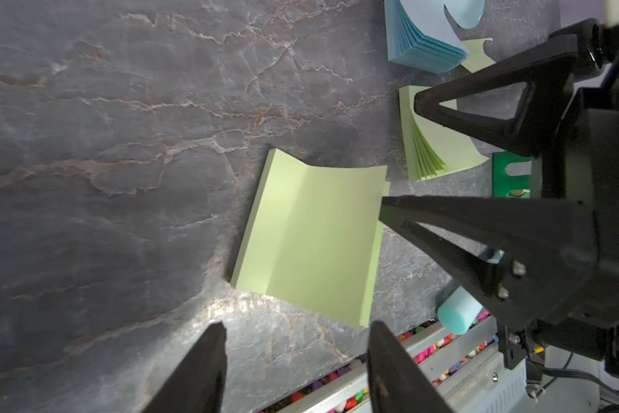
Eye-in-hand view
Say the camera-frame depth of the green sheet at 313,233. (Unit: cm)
The green sheet at 313,233 sits about 15.3cm away.
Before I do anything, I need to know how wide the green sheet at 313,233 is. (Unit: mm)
I'd estimate 72mm.
